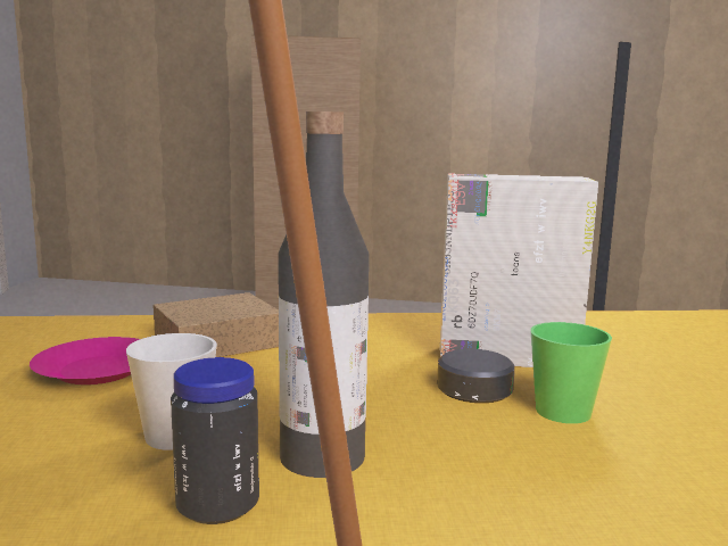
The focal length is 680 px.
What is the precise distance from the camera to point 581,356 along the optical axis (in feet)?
2.171

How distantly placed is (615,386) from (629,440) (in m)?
0.143

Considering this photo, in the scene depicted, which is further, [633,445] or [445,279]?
[445,279]

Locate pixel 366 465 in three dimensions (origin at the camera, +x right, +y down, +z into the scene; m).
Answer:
(0.002, 0.169, 0.598)

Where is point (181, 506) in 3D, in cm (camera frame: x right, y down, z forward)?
(-13.6, 17.4, 50.8)

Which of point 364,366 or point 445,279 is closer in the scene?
point 364,366

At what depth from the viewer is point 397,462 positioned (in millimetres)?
605

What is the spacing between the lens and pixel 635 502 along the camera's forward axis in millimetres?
549

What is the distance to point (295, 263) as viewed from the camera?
0.276m

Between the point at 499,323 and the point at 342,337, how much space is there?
1.100ft

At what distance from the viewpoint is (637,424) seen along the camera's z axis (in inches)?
27.14

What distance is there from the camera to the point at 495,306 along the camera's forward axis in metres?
0.830

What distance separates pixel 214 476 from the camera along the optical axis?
1.617 feet

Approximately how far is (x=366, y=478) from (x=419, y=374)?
0.249m

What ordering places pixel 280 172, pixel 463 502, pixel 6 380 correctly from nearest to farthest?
pixel 280 172
pixel 463 502
pixel 6 380

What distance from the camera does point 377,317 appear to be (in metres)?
1.038

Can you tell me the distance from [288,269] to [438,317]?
0.532 metres
